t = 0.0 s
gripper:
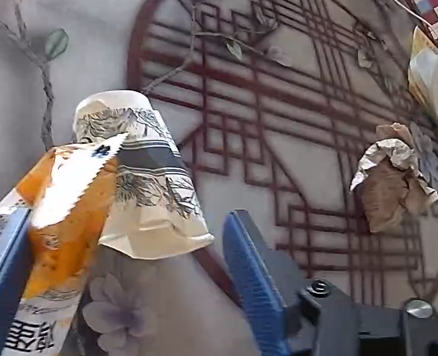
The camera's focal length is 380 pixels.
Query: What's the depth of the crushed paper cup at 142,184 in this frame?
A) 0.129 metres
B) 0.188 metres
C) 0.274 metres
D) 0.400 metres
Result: B
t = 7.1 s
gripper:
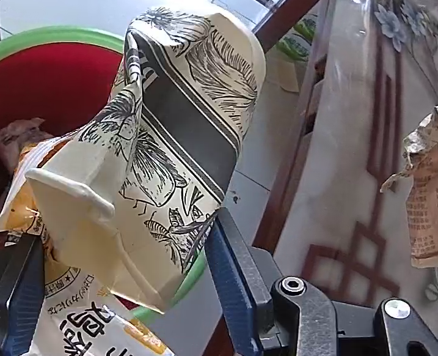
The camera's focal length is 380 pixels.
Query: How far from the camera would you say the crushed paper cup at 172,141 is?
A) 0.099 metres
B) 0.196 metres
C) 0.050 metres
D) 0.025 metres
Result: A
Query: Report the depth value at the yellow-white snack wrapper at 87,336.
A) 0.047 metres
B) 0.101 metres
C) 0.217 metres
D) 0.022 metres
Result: B
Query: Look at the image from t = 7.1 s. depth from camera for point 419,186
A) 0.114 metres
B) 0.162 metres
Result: B
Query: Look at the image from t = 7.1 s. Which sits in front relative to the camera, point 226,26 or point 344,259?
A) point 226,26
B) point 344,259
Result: A
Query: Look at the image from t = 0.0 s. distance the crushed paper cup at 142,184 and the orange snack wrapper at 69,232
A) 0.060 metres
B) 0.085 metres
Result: B
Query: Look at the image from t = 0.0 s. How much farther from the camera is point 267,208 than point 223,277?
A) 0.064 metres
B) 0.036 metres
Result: B
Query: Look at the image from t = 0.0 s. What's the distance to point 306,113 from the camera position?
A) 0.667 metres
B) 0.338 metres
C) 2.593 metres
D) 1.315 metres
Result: B
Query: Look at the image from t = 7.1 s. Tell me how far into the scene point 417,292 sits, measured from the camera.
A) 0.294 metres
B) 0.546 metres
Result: A
